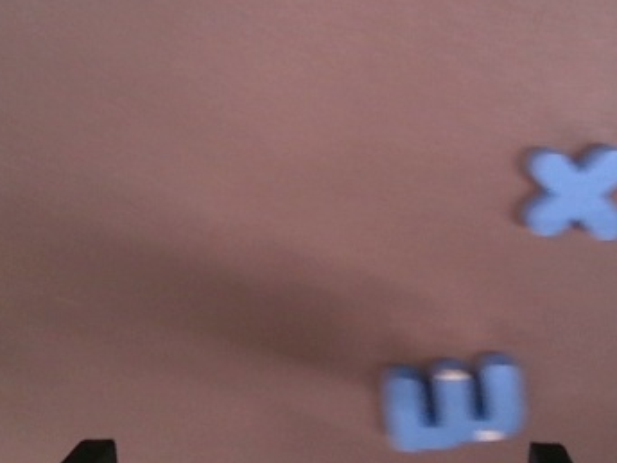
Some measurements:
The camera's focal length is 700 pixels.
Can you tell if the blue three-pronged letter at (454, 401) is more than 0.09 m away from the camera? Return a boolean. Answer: true
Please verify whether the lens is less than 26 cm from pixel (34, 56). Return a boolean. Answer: true
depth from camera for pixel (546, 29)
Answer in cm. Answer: 16.9 cm
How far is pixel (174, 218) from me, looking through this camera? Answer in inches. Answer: 7.4 in
